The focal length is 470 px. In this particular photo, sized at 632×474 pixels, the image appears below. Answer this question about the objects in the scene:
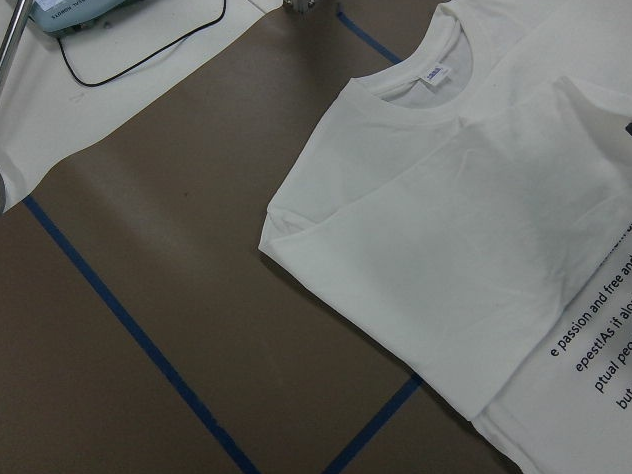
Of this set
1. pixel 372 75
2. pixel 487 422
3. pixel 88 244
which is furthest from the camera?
pixel 372 75

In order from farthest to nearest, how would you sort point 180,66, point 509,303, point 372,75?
point 180,66
point 372,75
point 509,303

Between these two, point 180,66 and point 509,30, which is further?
point 180,66

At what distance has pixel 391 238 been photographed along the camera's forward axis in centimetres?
45.0

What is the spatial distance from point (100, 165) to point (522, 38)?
0.490 m

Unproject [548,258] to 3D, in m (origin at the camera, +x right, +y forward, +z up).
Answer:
(0.216, 0.432, -0.020)

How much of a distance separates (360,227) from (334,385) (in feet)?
0.492

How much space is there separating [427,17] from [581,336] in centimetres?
38.9

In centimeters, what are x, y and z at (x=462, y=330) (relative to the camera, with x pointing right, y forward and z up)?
(13.0, 41.3, -8.3)

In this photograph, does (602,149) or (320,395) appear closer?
(320,395)

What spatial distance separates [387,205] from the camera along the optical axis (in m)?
0.463

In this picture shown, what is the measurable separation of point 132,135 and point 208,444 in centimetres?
32.4

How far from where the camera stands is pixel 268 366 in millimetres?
410

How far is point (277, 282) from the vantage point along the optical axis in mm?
438

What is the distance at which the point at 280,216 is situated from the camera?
460 mm

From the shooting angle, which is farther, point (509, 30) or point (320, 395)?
point (509, 30)

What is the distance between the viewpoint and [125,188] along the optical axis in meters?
0.478

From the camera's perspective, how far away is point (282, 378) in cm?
40.6

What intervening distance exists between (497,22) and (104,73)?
0.529 metres

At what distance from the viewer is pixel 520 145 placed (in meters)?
0.480

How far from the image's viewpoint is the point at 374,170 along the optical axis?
0.478m

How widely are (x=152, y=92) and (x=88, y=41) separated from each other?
14.1 cm

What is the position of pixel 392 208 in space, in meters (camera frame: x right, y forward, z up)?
(0.076, 0.461, 0.028)
